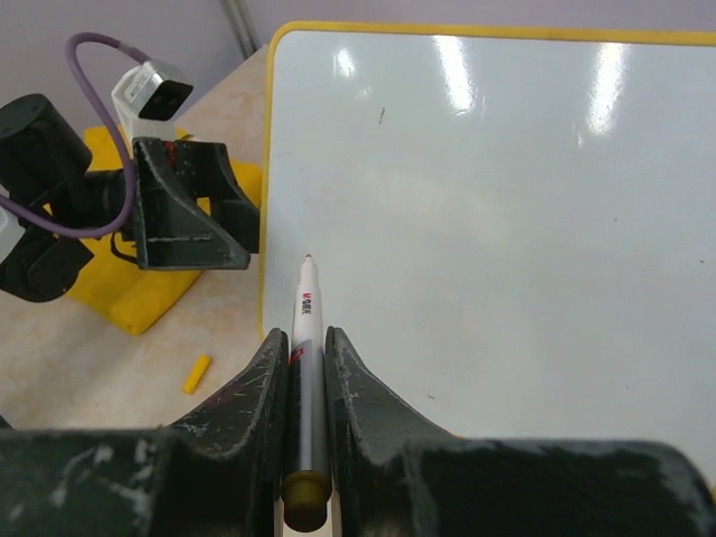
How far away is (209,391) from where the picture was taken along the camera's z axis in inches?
17.98

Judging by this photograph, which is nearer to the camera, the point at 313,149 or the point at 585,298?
the point at 585,298

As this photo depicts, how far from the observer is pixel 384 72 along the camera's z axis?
319 millimetres

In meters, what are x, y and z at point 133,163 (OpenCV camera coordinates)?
(-0.169, -0.079, 0.352)

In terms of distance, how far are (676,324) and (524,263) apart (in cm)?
8.4

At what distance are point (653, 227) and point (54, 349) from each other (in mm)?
577

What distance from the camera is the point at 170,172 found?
13.95 inches

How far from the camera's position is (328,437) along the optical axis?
106mm

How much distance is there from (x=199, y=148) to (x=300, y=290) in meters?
0.283

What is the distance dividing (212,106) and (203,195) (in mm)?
432

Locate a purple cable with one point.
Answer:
[88, 37]

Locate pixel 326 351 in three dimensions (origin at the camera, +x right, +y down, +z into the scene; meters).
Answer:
(-0.009, 0.023, 0.132)

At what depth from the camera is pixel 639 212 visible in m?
0.265

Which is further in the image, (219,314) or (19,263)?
(219,314)

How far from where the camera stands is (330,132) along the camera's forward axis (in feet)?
1.161

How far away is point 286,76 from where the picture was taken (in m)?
0.360

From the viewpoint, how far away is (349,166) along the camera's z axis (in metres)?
0.353

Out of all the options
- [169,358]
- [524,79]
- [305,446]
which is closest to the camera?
[305,446]
